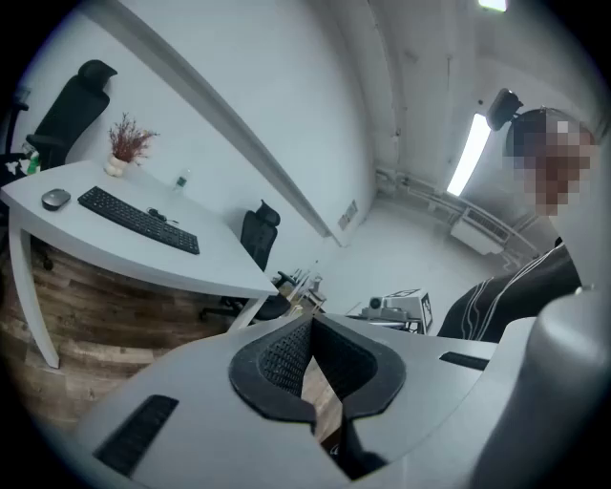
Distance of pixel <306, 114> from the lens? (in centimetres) about 111.1 centimetres
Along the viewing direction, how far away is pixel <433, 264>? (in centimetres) about 230.9 centimetres
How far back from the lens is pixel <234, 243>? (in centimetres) about 86.6 centimetres
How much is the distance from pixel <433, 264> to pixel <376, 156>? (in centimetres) about 234.0 centimetres
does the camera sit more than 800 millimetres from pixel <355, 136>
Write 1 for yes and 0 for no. 1
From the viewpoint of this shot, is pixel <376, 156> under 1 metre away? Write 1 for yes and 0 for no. 0
